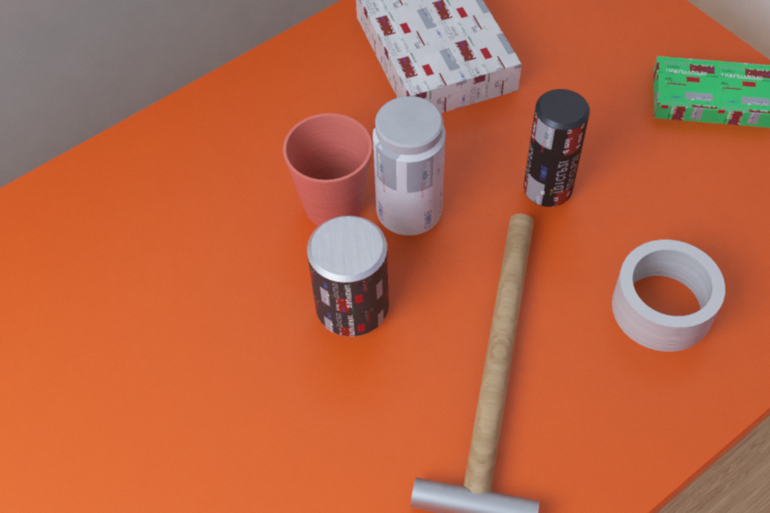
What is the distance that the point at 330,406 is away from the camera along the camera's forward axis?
97.3cm

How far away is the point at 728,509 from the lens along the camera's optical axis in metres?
1.821

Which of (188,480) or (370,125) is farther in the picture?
(370,125)

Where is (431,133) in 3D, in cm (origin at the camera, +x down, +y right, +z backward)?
(-11.6, 4.4, -96.5)

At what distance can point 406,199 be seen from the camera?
1021 mm

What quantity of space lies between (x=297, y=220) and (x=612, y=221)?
335mm

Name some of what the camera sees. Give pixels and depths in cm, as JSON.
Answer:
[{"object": "can", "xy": [555, 147], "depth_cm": 101.0}]

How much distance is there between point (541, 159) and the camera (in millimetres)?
1036

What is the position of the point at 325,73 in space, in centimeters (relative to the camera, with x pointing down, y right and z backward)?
(-21.7, -7.1, -121.2)

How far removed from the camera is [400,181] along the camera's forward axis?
99.8 cm

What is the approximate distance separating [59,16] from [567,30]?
622mm

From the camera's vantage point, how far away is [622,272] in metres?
0.993

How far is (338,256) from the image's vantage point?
0.935 metres

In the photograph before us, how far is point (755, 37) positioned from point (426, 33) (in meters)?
0.556

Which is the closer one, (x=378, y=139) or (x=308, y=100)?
(x=378, y=139)

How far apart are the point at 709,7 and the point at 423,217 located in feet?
2.308

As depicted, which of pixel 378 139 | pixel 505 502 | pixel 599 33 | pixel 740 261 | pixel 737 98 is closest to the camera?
pixel 505 502

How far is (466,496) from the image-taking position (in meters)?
0.894
